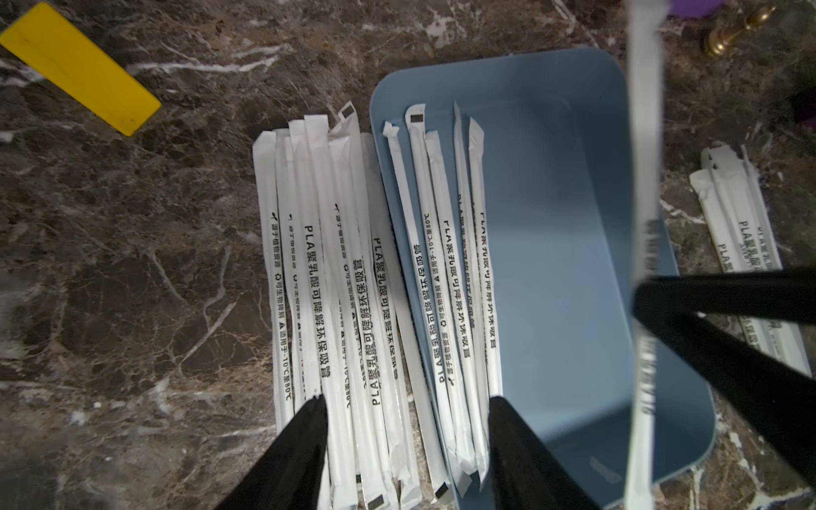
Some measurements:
Left or right: which way must the jaws travel to line up with the storage box @ (551,264)? right
Quick one: is the straws @ (317,287) leftward of the tool tip? yes
camera to the storage box @ (551,264) distance pls
[mm] Just the number. 219
